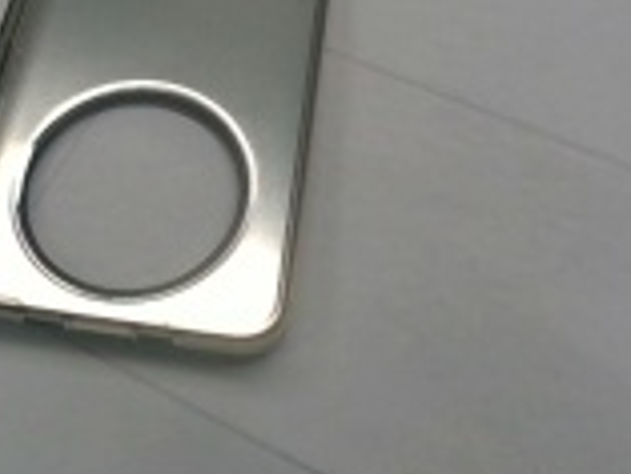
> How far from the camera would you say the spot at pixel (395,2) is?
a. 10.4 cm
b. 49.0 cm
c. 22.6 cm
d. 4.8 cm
c
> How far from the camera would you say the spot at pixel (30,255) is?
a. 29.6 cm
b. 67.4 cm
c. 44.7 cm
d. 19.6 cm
d
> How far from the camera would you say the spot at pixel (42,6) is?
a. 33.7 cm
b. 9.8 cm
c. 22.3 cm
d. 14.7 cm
c
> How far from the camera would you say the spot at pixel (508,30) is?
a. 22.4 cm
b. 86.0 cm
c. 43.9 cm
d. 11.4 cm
a
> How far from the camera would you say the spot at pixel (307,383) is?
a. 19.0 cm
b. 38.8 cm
a
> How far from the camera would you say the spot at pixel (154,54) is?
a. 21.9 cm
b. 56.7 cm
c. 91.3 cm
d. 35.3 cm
a
